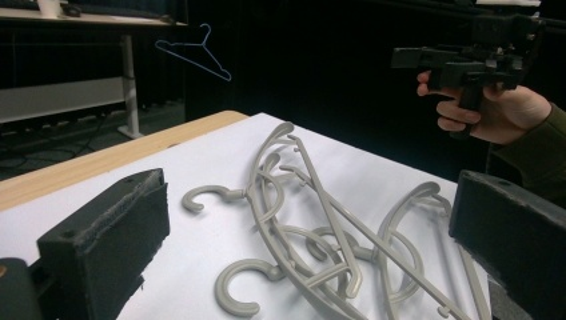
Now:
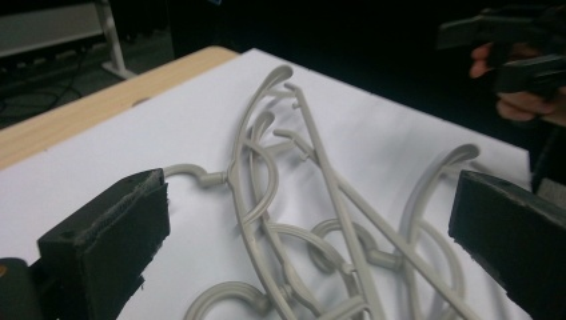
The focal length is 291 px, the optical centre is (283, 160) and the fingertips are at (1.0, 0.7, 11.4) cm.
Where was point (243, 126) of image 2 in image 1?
[256, 162]
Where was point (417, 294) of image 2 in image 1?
[388, 275]
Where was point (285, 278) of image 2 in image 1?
[290, 257]
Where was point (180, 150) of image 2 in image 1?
[207, 177]
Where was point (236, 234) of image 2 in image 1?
[254, 231]
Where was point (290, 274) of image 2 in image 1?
[294, 254]
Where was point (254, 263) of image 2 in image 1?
[268, 245]
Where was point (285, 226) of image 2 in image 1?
[290, 226]
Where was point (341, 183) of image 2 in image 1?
[331, 200]
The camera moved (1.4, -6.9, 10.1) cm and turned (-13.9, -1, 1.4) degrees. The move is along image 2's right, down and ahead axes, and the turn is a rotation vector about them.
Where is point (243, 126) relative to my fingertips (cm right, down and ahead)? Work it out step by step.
Match in image 1: (256, 162)
Lens distortion: small
Without the rotation = (256, 162) rotated by (13.9, 1, -1.4) degrees = (260, 91)
Disparity in y = 91 - 126 = -35 px
Pixels from centre = 91 - 160 = -69 px
Depth = (focal length * move down - pixels from centre * move ahead) / disparity = (291 * (-6.9) - (-69) * 10.1) / (-35) = (-2007.9 - (-696.9)) / (-35) = -1311 / (-35) = 37.5 cm
Right of the camera = (x - centre x) * depth / focal length = (243 - 283) * 37.5 / 291 = -5.2 cm
Down from the camera = (y - centre y) * depth / focal length = (126 - 160) * 37.5 / 291 = -4.4 cm
From the fingertips = (right, down, depth) - fingertips = (-5.2, -4.4, 37.5) - (1.0, 0.7, 11.4) = (-6.2, -5.1, 26.1) cm
Between the fingers? no
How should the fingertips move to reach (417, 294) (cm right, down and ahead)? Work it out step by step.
Match in image 1: (388, 275)
Lens distortion: small
Without the rotation = (388, 275) rotated by (13.9, 1, -1.4) degrees = (389, 197)
Disparity in y = 197 - 294 = -97 px
Pixels from centre = 197 - 160 = 37 px
Depth = (focal length * move down - pixels from centre * move ahead) / disparity = (291 * (-6.9) - 37 * 10.1) / (-97) = (-2007.9 - 373.7) / (-97) = -2381.6 / (-97) = 24.6 cm
Right of the camera: about 11.4 cm
Down from the camera: about 11.4 cm
From the fingertips = (right, down, depth) - fingertips = (11.4, 11.4, 24.6) - (1.0, 0.7, 11.4) = (10.4, 10.7, 13.2) cm
Between the fingers? no
